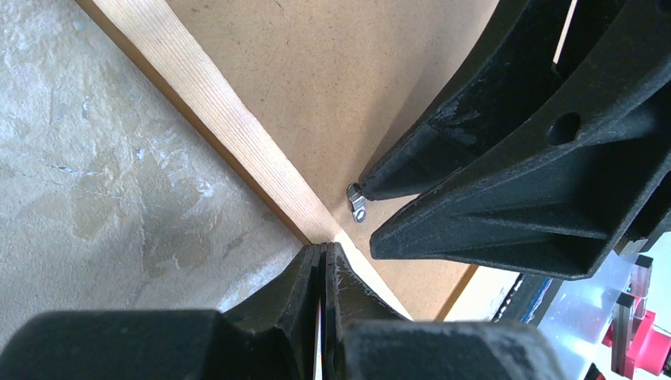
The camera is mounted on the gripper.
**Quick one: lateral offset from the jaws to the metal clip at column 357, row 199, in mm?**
Close to 16mm right.

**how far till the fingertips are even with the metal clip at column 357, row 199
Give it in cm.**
3cm ahead.

